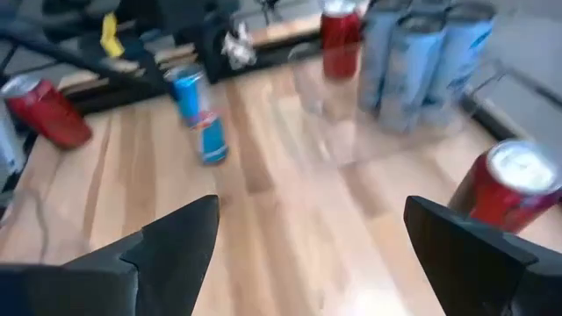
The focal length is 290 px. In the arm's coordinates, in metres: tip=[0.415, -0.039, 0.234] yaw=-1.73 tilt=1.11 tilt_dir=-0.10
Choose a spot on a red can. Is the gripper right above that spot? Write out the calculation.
Red can: at (508, 190)
Going straight down, the gripper lands: below the picture
Gap right in the picture ≈ 0.158 m
Gap up in the picture ≈ 0.077 m
Picture right, in the arm's axes = (cos(yaw), sin(yaw)) = (cos(-1.73), sin(-1.73)) = (-0.159, -0.987)
Picture up, in the arm's axes = (-sin(yaw), cos(yaw)) = (0.987, -0.159)
Move = gap right · picture right + gap up · picture up = 0.158 · (-0.159, -0.987) + 0.077 · (0.987, -0.159) = (0.051, -0.168) m
Goal = tip + move = (0.415, -0.039) + (0.051, -0.168) = (0.466, -0.207) m
Length of the move = √(0.051² + (-0.168)²) = 0.176 m
Lined up (within 0.02 m)? 0.176 ≥ 0.02, so no
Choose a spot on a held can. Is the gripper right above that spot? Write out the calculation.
Held can: at (195, 112)
Going straight down, the gripper lands: below the picture
Gap right in the picture ≈ -0.149 m
Gap up in the picture ≈ 0.246 m
Picture right, in the arm's axes = (cos(yaw), sin(yaw)) = (cos(-1.73), sin(-1.73)) = (-0.159, -0.987)
Picture up, in the arm's axes = (-sin(yaw), cos(yaw)) = (0.987, -0.159)
Move = gap right · picture right + gap up · picture up = -0.149 · (-0.159, -0.987) + 0.246 · (0.987, -0.159) = (0.266, 0.108) m
Goal = tip + move = (0.415, -0.039) + (0.266, 0.108) = (0.681, 0.069) m
Length of the move = √(0.266² + 0.108²) = 0.287 m
Lined up (within 0.02 m)? 0.287 ≥ 0.02, so no
